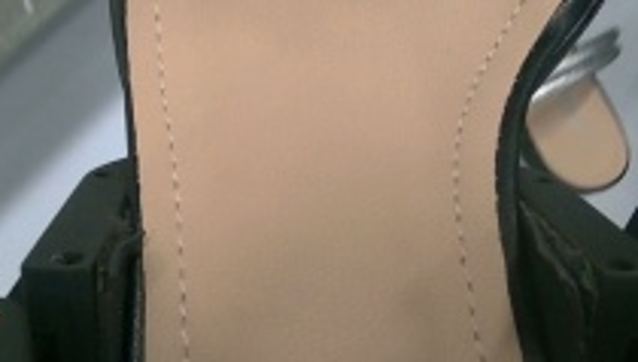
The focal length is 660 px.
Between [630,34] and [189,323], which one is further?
[630,34]

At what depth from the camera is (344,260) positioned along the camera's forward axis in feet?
0.271

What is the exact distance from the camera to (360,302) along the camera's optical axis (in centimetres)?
8.1

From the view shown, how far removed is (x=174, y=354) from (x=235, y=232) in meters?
0.017

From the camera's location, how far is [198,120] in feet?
0.281

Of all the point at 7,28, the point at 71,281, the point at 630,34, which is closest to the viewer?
the point at 71,281

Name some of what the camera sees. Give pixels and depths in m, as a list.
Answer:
- insole [332,187]: 0.085 m

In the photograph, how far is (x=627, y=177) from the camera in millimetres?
367

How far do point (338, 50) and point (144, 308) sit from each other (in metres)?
0.041

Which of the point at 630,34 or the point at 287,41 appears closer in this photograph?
the point at 287,41

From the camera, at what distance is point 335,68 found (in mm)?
87

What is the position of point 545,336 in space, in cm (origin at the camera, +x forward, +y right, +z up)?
(8.1, 2.7, -1.9)

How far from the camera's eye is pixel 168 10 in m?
0.086

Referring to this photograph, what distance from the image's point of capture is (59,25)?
293 mm

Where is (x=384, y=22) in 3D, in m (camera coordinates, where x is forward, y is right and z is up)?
(0.088, 0.008, 0.021)

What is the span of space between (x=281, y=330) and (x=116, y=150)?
0.224m

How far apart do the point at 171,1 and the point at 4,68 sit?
0.228 metres

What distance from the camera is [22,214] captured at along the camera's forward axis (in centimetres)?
26.5
